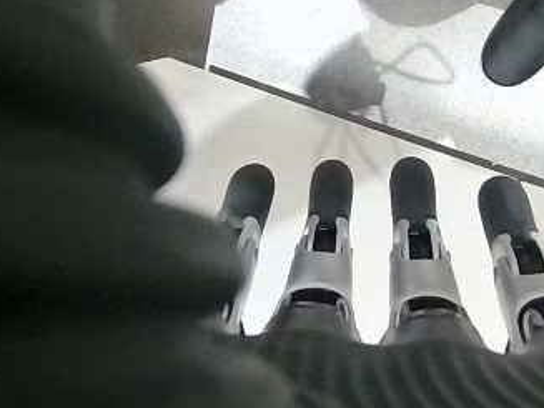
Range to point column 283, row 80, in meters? 0.589m
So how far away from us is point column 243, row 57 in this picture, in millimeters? 599mm
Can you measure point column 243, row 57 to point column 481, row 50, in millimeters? 275mm
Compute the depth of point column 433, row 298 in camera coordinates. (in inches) 3.7in
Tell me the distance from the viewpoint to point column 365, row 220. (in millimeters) 337mm
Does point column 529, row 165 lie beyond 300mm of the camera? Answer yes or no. yes
